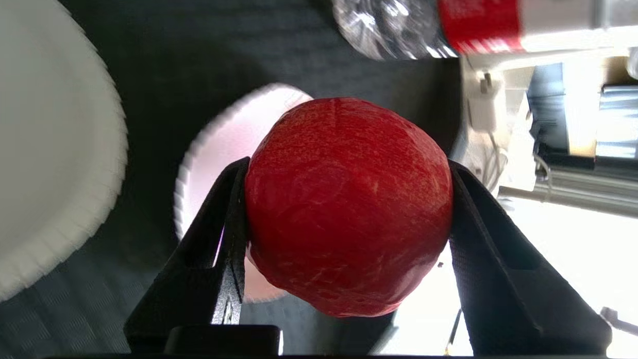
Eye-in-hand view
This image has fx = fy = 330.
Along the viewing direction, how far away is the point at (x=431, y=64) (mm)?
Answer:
280
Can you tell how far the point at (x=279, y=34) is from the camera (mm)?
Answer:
165
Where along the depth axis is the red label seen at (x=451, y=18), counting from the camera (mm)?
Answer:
149
